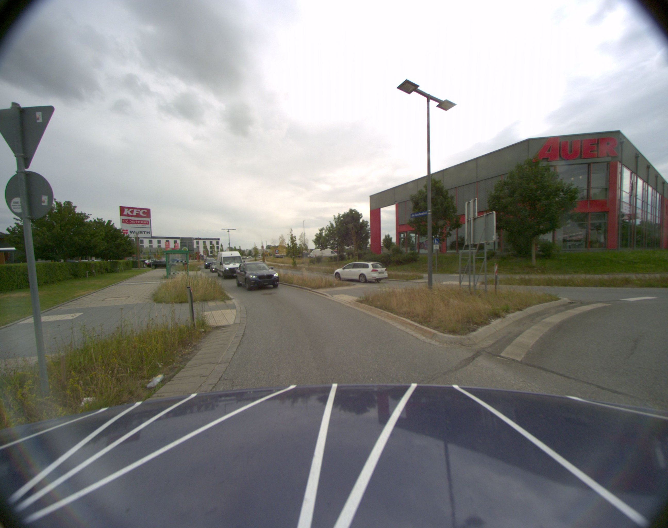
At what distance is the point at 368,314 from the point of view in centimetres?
720

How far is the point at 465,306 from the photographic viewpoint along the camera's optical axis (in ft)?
22.4

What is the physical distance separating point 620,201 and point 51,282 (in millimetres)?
46069

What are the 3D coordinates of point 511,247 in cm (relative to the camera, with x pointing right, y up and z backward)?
(1674, 182, -2229)

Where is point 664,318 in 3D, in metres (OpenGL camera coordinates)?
(8.29, -1.30, -5.90)

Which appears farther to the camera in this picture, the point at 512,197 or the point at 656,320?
the point at 512,197

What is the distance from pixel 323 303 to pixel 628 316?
9013mm

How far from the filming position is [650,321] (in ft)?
18.6

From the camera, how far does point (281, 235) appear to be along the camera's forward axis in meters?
61.6

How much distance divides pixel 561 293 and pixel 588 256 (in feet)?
46.1

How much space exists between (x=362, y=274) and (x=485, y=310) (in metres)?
9.78

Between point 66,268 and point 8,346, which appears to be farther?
point 66,268

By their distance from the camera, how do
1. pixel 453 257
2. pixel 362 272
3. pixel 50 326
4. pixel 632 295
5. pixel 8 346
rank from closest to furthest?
pixel 8 346 → pixel 50 326 → pixel 632 295 → pixel 362 272 → pixel 453 257

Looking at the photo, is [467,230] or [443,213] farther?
[443,213]

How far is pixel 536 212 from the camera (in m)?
17.4

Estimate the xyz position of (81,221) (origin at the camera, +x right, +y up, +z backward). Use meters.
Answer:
(-20.84, 3.70, -19.27)

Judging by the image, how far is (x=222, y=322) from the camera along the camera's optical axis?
23.4ft

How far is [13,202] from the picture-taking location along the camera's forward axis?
2.76 meters

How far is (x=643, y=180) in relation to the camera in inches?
1090

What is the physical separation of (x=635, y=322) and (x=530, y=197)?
13162 millimetres

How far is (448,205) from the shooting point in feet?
70.9

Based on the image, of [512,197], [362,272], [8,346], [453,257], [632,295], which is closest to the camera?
[8,346]

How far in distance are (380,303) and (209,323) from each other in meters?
5.13
